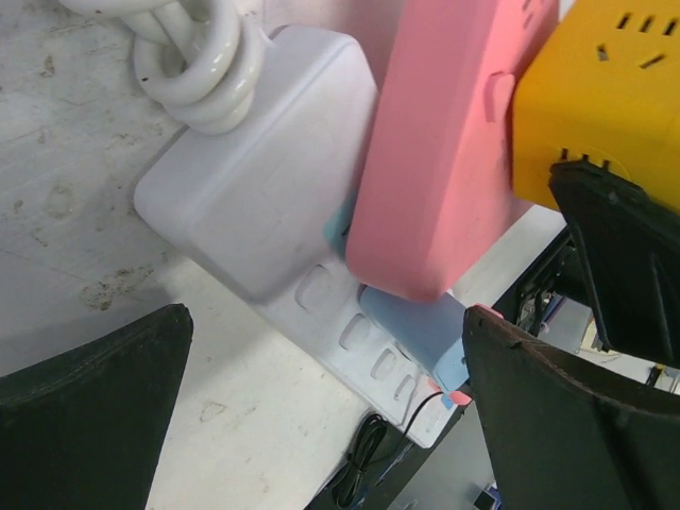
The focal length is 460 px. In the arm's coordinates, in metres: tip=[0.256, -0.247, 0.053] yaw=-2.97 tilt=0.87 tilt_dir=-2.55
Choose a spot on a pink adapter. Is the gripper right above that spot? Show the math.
Pink adapter: pixel (446, 159)
Spot straight below the gripper: (304, 300)
Error right in the image ≈ 0.033 m
Error up in the image ≈ 0.048 m
Image right, in the arm's axes = (cos(yaw), sin(yaw)) = (cos(-2.97), sin(-2.97)) = (-0.985, -0.171)
Image up, in the arm's axes = (-sin(yaw), cos(yaw)) = (0.171, -0.985)
Move = error right * image right + error up * image up = 0.033 * (-0.985, -0.171) + 0.048 * (0.171, -0.985) = (-0.024, -0.053) m
New position = tip + move = (0.256, -0.247) + (-0.024, -0.053) = (0.232, -0.300) m
Length of the move = sqrt((-0.024)^2 + (-0.053)^2) = 0.058 m
Lined up (within 0.02 m)? 0.058 >= 0.02, so no
